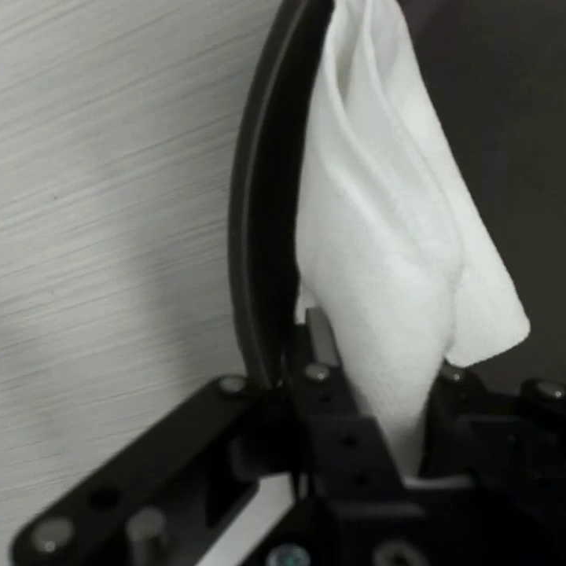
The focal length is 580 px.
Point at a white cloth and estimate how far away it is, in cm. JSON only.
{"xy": [392, 229], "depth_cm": 13.3}
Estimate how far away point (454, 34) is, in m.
0.194
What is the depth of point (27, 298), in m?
0.258
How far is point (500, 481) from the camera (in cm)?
9.3
